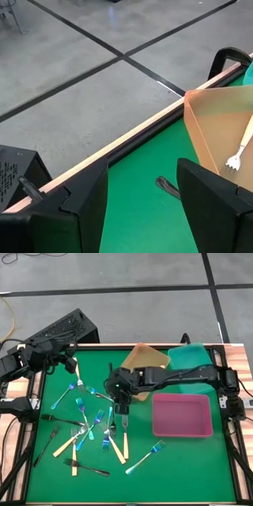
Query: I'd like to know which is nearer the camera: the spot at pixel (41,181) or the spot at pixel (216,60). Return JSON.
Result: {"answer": "spot at pixel (216,60)"}
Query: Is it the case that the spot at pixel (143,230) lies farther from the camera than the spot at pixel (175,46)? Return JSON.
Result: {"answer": false}
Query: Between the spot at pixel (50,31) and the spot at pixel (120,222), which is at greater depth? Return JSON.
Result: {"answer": "spot at pixel (50,31)"}
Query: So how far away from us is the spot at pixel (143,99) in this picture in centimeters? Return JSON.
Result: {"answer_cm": 180.7}
